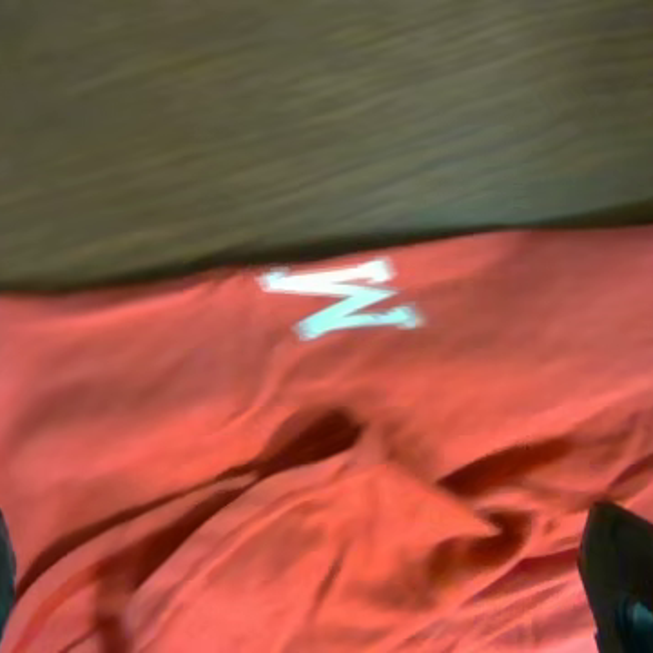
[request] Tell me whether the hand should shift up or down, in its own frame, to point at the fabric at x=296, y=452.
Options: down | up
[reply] down
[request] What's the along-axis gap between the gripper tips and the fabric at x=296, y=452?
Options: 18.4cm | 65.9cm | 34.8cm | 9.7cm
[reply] 9.7cm
